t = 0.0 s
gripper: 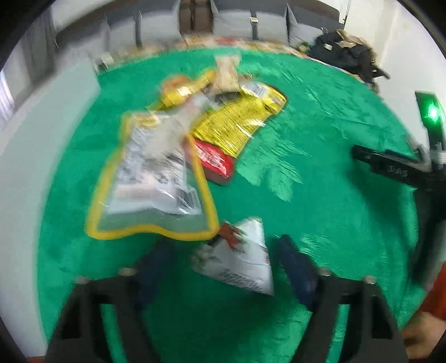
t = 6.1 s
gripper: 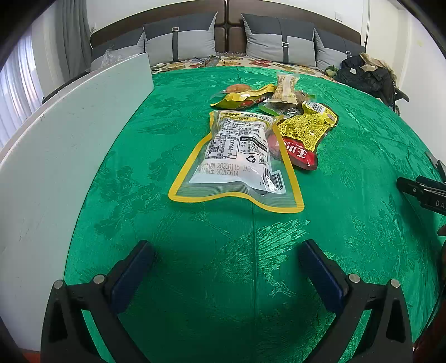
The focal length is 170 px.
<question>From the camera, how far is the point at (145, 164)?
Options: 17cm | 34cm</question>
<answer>17cm</answer>
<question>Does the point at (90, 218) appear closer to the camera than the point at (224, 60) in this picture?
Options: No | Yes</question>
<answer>Yes</answer>
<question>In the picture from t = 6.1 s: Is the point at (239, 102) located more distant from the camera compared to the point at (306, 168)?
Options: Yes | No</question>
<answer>Yes</answer>
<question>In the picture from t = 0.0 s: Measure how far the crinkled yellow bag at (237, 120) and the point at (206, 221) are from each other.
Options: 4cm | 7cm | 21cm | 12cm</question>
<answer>12cm</answer>
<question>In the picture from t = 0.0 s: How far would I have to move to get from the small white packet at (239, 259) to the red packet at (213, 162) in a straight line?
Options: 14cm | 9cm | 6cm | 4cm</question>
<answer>9cm</answer>
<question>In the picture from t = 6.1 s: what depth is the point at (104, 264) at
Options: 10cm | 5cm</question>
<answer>10cm</answer>
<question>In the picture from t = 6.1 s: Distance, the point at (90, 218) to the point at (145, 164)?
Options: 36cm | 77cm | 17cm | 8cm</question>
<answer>8cm</answer>
